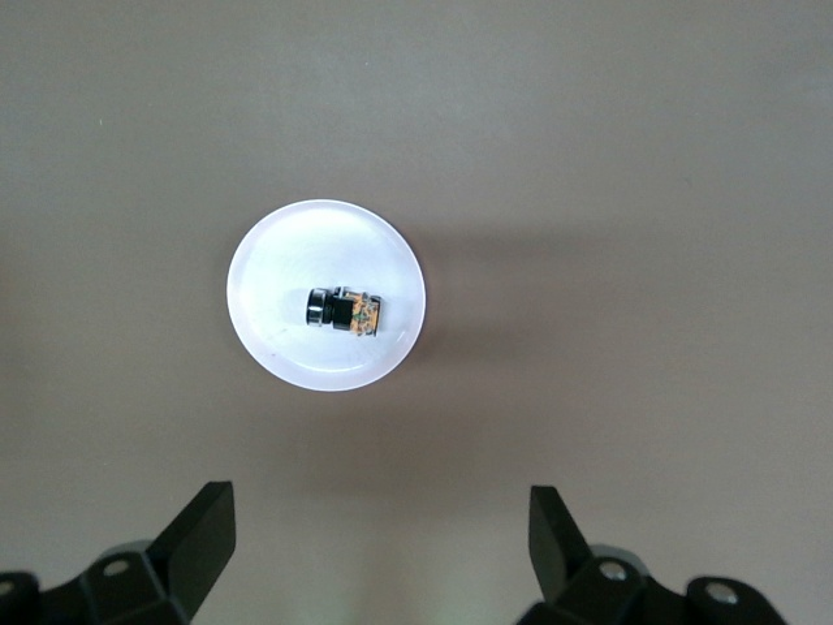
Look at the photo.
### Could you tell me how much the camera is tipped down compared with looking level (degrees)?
75

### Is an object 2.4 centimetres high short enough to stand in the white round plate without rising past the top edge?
No

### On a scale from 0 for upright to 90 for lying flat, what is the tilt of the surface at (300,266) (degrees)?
88

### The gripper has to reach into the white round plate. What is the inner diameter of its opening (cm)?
17.6

